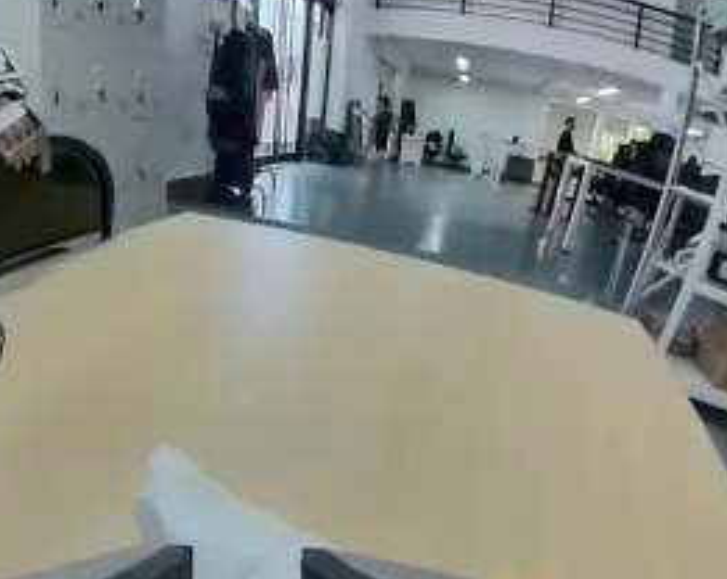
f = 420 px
Query: Which is at a greater distance from the camera, the spot at pixel column 366, row 6 or the spot at pixel column 23, row 15?
Result: spot at pixel column 366, row 6
Query: Range to the spot at pixel column 171, row 193? I need it in metres.
Result: 2.8
Query: How much depth separates the spot at pixel column 427, row 477 from the spot at pixel column 196, row 343? I need it in metres.
Result: 0.1
Query: Please give distance of the spot at pixel column 427, row 477 from the spot at pixel column 76, row 15. I need it in metres.
Result: 2.1
Query: Please verify whether the lens is less than 3 metres from the spot at pixel column 369, row 65. (yes/no)
Result: No
Query: What's the range from the camera to the spot at pixel column 76, row 15? I need it in metres.
Result: 1.4
